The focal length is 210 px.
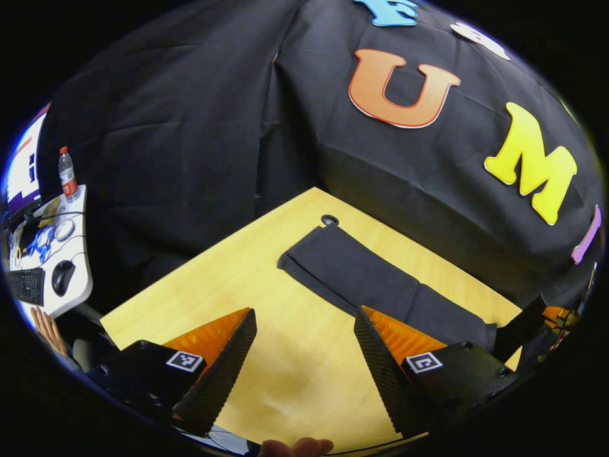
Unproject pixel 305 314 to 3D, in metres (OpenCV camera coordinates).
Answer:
(0.001, 0.172, 0.329)

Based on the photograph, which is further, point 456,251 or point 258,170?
point 258,170

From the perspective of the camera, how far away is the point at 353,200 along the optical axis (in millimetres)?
655

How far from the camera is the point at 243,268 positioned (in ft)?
1.25

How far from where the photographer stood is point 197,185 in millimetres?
668

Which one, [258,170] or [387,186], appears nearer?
[387,186]

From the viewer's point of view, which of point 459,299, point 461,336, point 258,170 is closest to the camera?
point 461,336

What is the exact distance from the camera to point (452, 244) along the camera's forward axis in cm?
49.0

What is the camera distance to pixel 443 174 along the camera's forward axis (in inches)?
16.79

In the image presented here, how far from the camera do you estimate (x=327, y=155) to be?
60.1cm

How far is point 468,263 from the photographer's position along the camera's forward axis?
0.48 m

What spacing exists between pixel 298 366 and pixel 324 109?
2.352 feet

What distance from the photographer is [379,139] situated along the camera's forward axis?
48.7 cm

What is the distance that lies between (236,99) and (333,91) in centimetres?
32.0

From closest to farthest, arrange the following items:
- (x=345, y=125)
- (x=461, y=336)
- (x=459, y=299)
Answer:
(x=461, y=336)
(x=459, y=299)
(x=345, y=125)

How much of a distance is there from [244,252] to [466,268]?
664mm

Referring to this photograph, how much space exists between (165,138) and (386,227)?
0.81 m

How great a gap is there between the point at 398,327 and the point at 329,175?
609 mm

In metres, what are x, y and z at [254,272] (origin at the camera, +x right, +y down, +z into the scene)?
(-0.098, 0.098, 0.381)

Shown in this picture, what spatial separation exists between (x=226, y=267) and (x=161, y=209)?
520mm

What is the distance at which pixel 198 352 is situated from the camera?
0.251 feet

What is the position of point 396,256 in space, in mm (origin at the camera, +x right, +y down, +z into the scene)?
(249, 85, 507)
